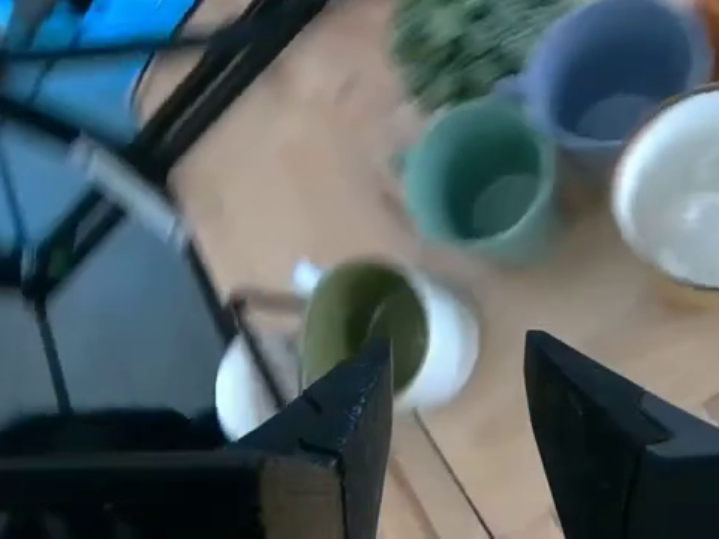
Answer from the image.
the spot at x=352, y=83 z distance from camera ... 519 mm
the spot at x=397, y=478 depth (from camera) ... 409 mm
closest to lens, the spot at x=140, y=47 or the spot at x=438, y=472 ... The spot at x=438, y=472
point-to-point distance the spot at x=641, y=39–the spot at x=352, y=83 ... 319 mm
